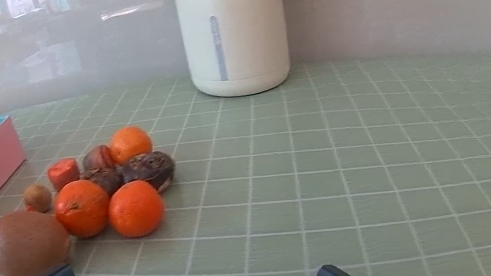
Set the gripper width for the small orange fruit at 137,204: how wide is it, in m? 0.040 metres
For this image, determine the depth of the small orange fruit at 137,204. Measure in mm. 251 millimetres
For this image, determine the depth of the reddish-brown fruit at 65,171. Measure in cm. 33.1 centimetres
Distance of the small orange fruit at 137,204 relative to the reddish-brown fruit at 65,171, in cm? 11.6 centimetres
